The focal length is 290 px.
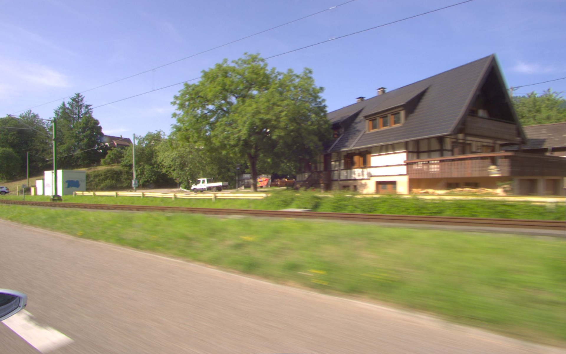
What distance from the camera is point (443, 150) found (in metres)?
19.5

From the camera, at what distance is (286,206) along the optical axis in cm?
1467

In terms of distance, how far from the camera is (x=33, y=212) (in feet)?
37.0

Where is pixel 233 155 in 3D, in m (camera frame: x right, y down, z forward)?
(-4.94, -2.59, 28.55)

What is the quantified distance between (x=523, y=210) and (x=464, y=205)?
5.70ft

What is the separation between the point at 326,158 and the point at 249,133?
811cm

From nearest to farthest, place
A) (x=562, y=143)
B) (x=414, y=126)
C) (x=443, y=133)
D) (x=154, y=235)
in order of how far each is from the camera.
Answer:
(x=154, y=235), (x=443, y=133), (x=414, y=126), (x=562, y=143)

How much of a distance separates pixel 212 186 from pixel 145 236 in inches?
1583

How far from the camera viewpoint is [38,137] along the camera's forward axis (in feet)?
262

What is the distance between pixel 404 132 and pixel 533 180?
26.9 feet

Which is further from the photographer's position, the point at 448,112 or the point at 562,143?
the point at 562,143

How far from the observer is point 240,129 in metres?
23.9

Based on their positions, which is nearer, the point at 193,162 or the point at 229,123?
the point at 229,123

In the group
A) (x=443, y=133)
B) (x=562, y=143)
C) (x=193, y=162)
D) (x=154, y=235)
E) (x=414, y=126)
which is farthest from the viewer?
(x=193, y=162)

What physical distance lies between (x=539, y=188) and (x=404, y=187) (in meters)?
7.74

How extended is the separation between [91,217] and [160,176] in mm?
72342

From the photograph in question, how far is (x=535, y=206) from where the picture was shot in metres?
10.1

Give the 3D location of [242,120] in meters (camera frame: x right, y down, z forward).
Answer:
(-2.93, -4.31, 20.97)

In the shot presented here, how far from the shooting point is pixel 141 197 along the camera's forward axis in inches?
884

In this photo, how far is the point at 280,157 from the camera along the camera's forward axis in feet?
87.7

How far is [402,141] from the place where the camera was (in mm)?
19847

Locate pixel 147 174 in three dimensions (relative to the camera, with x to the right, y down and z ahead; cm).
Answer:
(-3484, -205, 7444)
